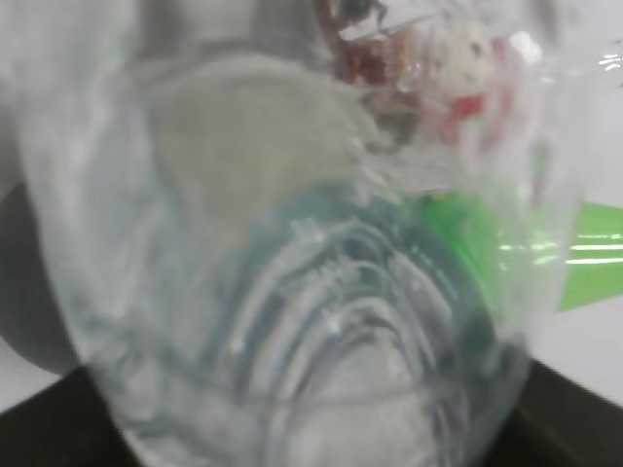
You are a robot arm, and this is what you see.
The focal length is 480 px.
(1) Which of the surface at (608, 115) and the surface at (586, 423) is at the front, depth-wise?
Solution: the surface at (586, 423)
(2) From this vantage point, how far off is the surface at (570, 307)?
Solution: 315 mm
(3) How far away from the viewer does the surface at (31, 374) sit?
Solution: 175 mm
